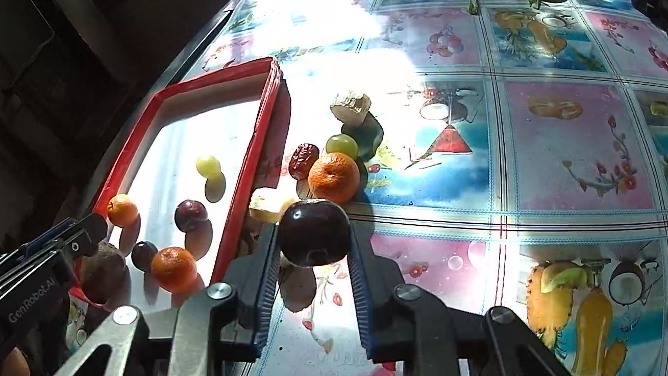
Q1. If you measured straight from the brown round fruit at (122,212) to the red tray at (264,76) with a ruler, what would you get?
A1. approx. 21.6 cm

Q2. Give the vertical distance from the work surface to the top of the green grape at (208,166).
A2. approx. 2.1 cm

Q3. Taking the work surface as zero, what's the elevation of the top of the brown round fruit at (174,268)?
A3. approx. 3.4 cm

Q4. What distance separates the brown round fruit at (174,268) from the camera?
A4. approx. 20.2 cm

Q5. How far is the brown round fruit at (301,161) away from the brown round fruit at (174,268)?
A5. approx. 12.8 cm

